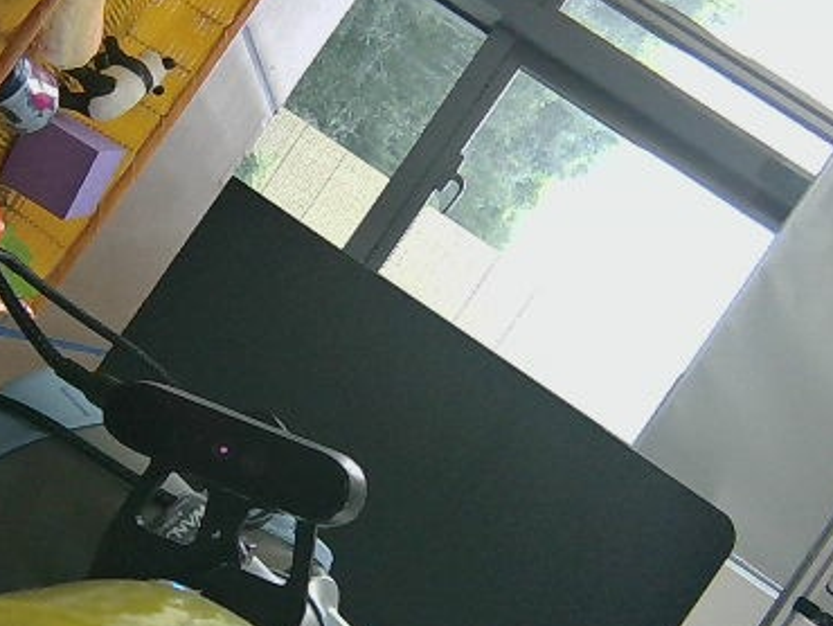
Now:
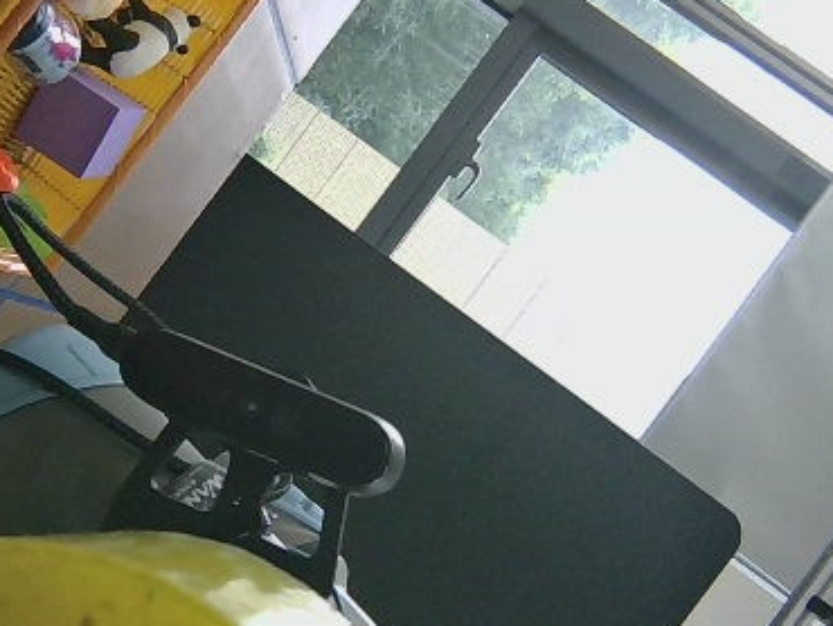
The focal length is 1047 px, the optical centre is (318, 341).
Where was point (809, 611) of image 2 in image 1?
[796, 611]
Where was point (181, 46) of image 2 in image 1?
[157, 87]
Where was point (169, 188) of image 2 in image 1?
[154, 218]
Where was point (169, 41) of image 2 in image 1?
[145, 83]
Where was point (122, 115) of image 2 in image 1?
[102, 157]
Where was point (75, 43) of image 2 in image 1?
[53, 93]
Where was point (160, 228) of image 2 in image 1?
[147, 257]
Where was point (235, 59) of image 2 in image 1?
[213, 93]
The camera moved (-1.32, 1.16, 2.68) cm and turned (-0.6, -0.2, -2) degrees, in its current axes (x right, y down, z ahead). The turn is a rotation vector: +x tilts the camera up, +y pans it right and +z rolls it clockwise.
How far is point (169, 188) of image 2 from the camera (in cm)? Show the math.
Same point in image 1: (154, 218)
Lens distortion: small
With the camera's turn undone = (154, 218) rotated by (0.6, 0.2, 2) degrees = (162, 201)
Parallax in y = 201 - 188 = 13 px
Pixels from centre = 201 - 341 = -140 px
Depth = (focal length * move down - pixels from centre * move ahead) / parallax = (1047 * 1.16 - (-140) * 2.68) / 13 = (1214.52 - (-375.2)) / 13 = 1589.72 / 13 = 122.3 cm
